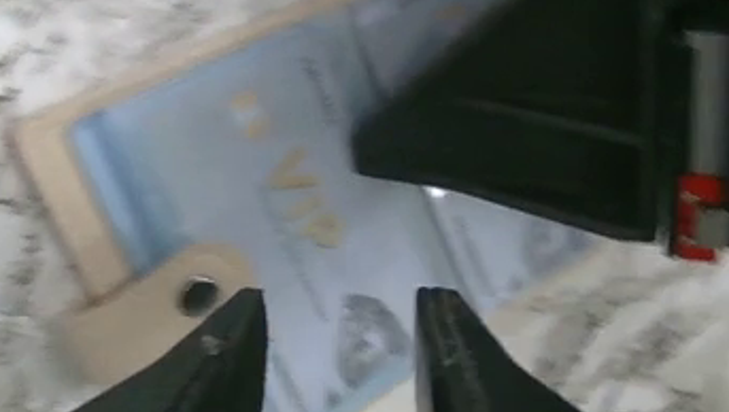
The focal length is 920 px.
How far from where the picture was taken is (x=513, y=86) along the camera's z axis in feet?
0.675

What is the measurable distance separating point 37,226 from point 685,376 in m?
0.212

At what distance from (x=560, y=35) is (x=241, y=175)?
0.282 ft

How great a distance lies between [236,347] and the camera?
0.124 m

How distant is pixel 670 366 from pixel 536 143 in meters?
0.130

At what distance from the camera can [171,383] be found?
0.101 metres

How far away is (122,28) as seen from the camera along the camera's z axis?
21.6 cm

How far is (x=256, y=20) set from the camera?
0.231 metres

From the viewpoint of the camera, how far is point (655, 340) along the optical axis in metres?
0.299

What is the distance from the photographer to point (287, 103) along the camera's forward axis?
236 millimetres

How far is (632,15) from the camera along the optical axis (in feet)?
0.599

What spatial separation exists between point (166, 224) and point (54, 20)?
5.3 centimetres

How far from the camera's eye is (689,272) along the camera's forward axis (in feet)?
0.998

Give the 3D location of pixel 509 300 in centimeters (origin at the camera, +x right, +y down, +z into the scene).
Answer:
(4.3, 2.8, 27.0)

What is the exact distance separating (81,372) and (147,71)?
72mm

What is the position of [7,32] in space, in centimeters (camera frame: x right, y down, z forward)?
(-7.9, -3.8, 20.4)

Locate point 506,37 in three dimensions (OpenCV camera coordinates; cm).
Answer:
(3.1, -3.7, 20.0)

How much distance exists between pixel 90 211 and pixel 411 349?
0.311 ft
